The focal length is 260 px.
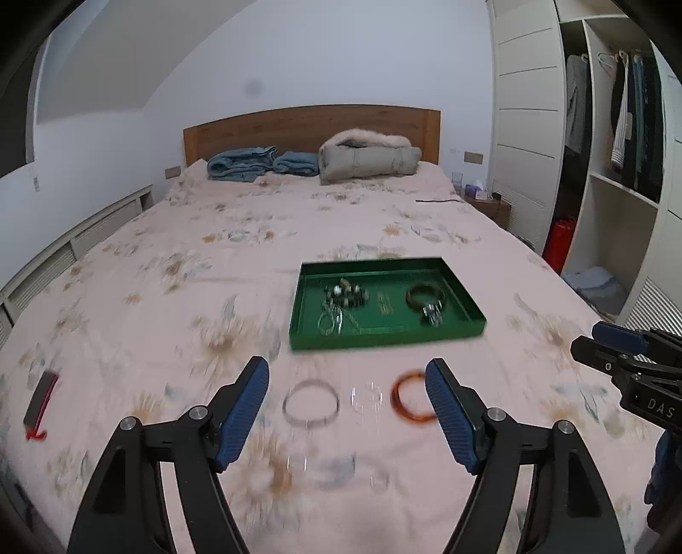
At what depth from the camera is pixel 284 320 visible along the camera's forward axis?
1.386 ft

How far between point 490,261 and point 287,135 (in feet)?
5.069

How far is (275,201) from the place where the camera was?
1065 mm

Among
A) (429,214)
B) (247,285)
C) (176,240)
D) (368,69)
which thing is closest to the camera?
(247,285)

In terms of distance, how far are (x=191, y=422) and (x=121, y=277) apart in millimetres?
793

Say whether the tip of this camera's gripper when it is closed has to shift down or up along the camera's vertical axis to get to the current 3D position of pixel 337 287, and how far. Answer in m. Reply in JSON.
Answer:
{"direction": "up", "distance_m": 0.040}

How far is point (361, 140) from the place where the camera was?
4.216 ft

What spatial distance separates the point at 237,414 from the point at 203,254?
696 mm

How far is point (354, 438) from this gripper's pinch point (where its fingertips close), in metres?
0.184

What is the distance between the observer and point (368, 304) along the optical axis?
465mm

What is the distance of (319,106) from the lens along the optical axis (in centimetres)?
142.9

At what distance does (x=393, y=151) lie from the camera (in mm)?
1241

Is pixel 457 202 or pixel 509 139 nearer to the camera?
pixel 457 202

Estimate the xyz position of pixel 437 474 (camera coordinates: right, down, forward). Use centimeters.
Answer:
(9.6, 19.4, 21.5)

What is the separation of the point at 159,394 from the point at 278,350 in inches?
7.79

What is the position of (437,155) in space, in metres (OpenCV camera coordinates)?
(0.632, -0.948, 1.600)

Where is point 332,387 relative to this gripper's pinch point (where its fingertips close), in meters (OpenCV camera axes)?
(-0.018, 0.090, 0.189)

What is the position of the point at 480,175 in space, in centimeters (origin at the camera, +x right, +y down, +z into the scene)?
(104.9, -90.3, 173.7)

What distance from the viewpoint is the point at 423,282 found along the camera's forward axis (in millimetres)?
522

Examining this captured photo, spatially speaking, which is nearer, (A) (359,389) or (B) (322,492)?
(B) (322,492)

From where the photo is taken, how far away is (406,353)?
0.364 metres

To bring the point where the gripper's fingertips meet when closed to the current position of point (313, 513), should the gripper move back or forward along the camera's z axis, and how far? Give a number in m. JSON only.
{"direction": "forward", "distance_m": 0.053}

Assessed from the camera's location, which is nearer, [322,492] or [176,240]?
[322,492]

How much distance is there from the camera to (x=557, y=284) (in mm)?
504

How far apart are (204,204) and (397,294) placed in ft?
3.734

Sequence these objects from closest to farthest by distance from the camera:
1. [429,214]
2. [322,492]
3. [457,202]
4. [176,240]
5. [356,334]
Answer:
1. [322,492]
2. [356,334]
3. [176,240]
4. [429,214]
5. [457,202]

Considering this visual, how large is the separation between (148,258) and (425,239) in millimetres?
847
